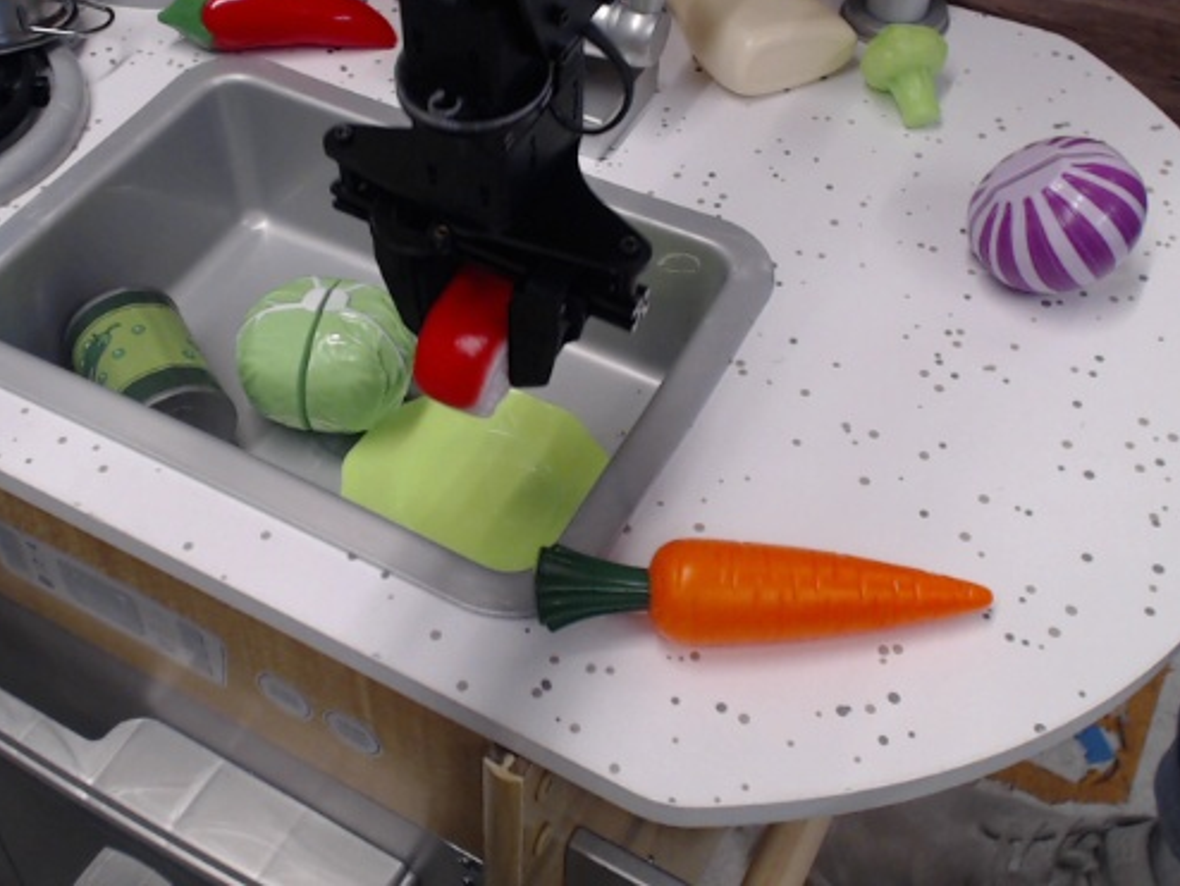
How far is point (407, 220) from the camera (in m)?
0.421
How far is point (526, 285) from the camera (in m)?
0.407
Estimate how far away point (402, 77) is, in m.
0.368
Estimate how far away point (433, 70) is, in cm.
35.9
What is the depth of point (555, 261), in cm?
40.3
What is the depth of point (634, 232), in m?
0.394
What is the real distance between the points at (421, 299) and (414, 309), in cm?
0.4
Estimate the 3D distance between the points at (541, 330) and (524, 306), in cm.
1.0
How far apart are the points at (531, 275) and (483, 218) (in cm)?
2.6
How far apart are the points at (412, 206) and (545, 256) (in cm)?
4.5
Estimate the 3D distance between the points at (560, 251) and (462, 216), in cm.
2.9
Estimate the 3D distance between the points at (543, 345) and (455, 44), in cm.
10.5
